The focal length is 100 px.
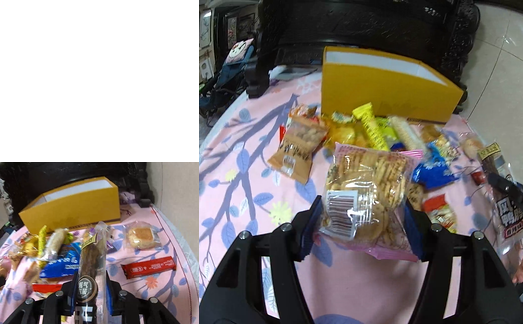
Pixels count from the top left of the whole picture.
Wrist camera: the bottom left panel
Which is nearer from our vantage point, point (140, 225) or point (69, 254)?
point (69, 254)

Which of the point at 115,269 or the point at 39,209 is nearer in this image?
the point at 115,269

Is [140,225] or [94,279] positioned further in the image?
[140,225]

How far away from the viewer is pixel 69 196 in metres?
0.248

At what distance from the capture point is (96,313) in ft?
0.259

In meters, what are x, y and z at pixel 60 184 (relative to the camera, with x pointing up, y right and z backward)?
(0.330, -0.213, -0.482)

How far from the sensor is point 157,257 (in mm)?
209

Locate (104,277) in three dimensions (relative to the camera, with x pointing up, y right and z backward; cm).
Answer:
(-3.6, 0.5, -10.2)

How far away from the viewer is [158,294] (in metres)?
0.149

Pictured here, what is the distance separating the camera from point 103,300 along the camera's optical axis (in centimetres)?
8.8

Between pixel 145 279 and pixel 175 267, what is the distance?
0.079 m

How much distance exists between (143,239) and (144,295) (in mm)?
114

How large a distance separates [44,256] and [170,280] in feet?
0.878

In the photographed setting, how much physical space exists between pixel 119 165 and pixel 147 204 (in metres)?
0.266

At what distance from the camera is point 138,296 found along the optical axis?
0.513 ft

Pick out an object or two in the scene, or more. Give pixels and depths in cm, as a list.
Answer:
- long dark meat-stick packet [92, 272]: 10.3 cm
- red bar [149, 267]: 18.0 cm
- wrapped round cake [142, 237]: 20.8 cm

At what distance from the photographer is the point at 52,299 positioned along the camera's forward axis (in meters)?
0.063

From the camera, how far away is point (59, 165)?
0.402 metres
